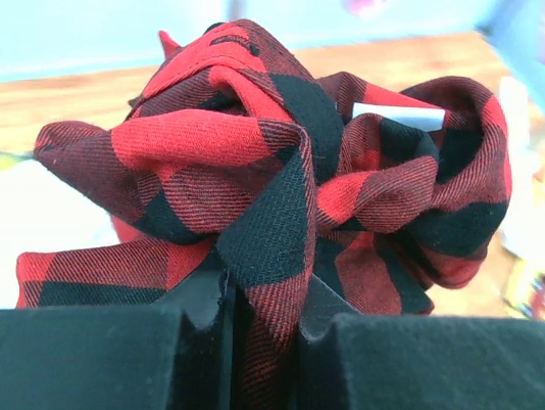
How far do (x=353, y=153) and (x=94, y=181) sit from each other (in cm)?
8.8

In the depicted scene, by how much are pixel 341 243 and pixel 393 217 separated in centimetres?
3.6

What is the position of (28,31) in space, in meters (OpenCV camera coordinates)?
(-0.387, -0.274, 0.607)

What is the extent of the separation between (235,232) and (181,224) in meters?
0.025

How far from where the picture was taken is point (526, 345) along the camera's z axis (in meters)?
0.033

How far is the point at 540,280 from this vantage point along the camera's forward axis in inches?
22.98

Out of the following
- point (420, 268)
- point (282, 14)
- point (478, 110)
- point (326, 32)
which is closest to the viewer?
point (478, 110)

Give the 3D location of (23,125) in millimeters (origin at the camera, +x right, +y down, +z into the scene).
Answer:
(-392, -126, 610)

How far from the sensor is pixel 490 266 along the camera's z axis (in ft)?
1.949

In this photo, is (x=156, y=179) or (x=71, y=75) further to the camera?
(x=71, y=75)

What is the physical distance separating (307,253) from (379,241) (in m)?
0.089

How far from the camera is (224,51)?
4.38 inches

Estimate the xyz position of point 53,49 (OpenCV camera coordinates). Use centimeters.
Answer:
(-36.8, -26.1, 64.7)

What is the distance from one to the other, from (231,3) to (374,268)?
16.26 inches

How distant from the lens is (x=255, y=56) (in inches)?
4.50

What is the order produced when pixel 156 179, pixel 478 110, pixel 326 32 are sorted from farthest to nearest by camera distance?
pixel 326 32 → pixel 478 110 → pixel 156 179

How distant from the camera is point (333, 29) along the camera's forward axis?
2.589 ft

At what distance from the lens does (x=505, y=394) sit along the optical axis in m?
0.031

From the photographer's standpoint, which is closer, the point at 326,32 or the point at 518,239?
the point at 518,239

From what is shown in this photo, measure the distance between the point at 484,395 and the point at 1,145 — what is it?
0.710 m

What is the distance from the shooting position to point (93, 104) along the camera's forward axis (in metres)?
0.645

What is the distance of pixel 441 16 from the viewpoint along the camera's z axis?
0.845 m

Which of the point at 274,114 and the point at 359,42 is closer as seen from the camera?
the point at 274,114
